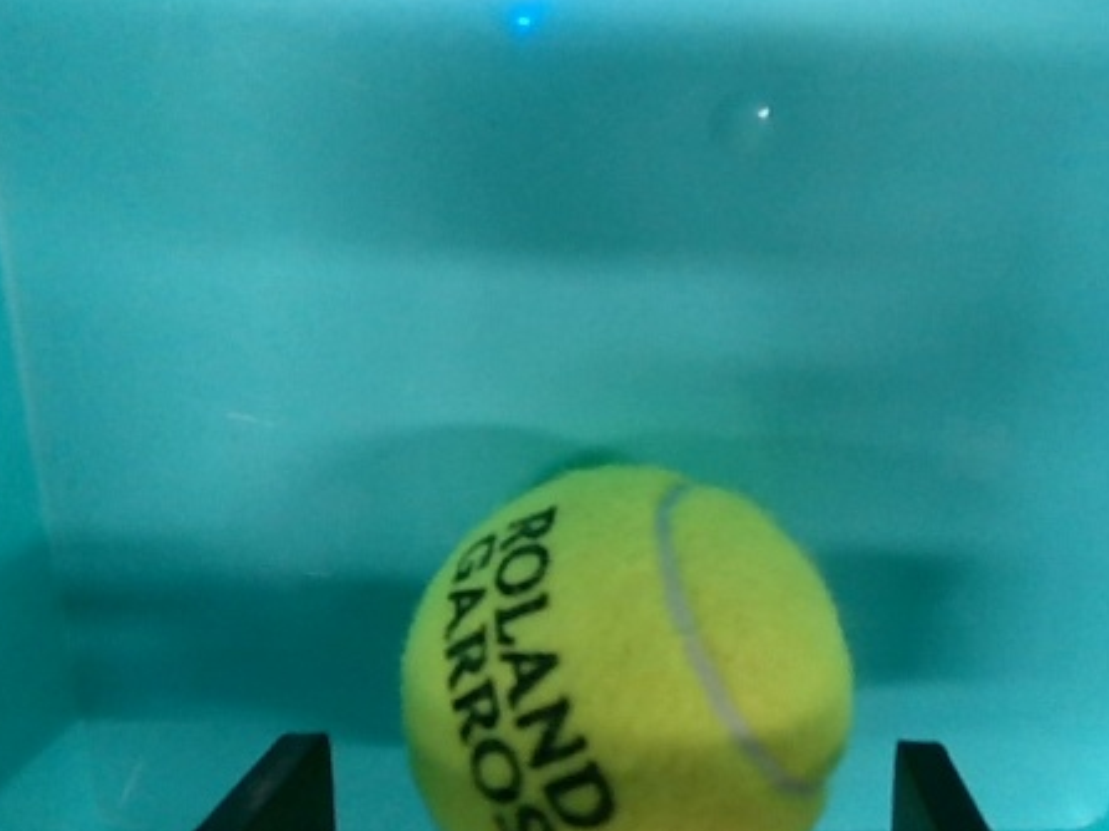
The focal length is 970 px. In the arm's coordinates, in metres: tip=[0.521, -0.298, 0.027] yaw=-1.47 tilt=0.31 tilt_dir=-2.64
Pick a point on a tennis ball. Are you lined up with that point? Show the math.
Tennis ball: pixel (625, 660)
Going straight down, the gripper lands at: (621, 764)
Error right in the picture ≈ 0.000 m
Error up in the picture ≈ 0.041 m
Picture right, in the arm's axes = (cos(yaw), sin(yaw)) = (cos(-1.47), sin(-1.47)) = (0.101, -0.995)
Picture up, in the arm's axes = (-sin(yaw), cos(yaw)) = (0.995, 0.101)
Move = error right * picture right + error up * picture up = 0.000 * (0.101, -0.995) + 0.041 * (0.995, 0.101) = (0.041, 0.004) m
Target = tip + move = (0.521, -0.298) + (0.041, 0.004) = (0.562, -0.294) m
Length of the move = sqrt(0.041^2 + 0.004^2) = 0.041 m
Lined up (within 0.02 m)? 0.041 >= 0.02, so no
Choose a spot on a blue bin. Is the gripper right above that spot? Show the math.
Blue bin: pixel (973, 187)
Going straight down, the gripper lands at: (621, 764)
Error right in the picture ≈ 0.063 m
Error up in the picture ≈ 0.091 m
Picture right, in the arm's axes = (cos(yaw), sin(yaw)) = (cos(-1.47), sin(-1.47)) = (0.101, -0.995)
Picture up, in the arm's axes = (-sin(yaw), cos(yaw)) = (0.995, 0.101)
Move = error right * picture right + error up * picture up = 0.063 * (0.101, -0.995) + 0.091 * (0.995, 0.101) = (0.097, -0.053) m
Target = tip + move = (0.521, -0.298) + (0.097, -0.053) = (0.618, -0.351) m
Length of the move = sqrt(0.097^2 + (-0.053)^2) = 0.111 m
Lined up (within 0.02 m)? 0.111 >= 0.02, so no
